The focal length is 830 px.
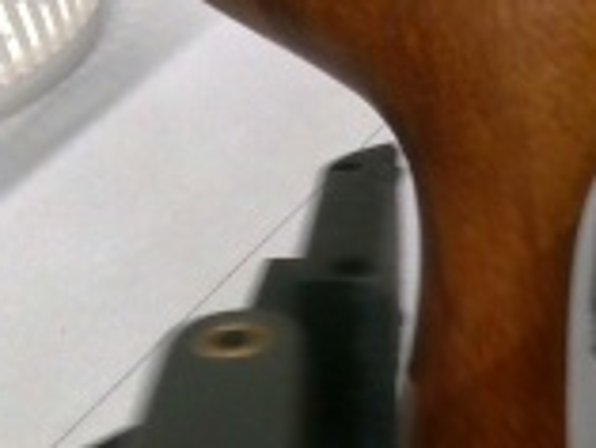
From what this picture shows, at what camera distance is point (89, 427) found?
0.214 m

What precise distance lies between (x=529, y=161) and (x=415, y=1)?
0.022 meters

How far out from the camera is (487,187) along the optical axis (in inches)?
3.69

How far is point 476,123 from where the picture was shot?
9.5 cm

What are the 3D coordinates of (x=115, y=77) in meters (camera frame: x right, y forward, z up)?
(-0.056, 0.281, 0.046)

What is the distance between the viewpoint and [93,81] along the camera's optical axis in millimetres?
280

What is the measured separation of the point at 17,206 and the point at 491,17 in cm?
18.8

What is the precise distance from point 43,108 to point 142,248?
60 mm

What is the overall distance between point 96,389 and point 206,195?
66 mm

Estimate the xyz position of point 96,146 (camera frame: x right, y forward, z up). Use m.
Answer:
(-0.058, 0.265, 0.023)

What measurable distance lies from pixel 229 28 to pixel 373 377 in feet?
0.749

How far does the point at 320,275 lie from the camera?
0.087 meters

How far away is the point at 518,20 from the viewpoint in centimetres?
9.4

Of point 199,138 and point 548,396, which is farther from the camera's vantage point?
point 199,138

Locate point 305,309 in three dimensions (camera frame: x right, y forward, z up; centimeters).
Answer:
(0.1, 8.6, -0.9)

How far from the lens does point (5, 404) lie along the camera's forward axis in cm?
21.8

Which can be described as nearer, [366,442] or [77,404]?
[366,442]

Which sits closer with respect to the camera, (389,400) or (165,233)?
(389,400)

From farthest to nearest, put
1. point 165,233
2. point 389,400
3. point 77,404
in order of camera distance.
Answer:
point 165,233 > point 77,404 > point 389,400

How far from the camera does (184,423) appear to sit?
0.232 ft

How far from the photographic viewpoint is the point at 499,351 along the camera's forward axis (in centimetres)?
9.0

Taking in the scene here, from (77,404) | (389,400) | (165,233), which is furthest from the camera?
(165,233)

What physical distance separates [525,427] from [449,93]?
1.55 inches
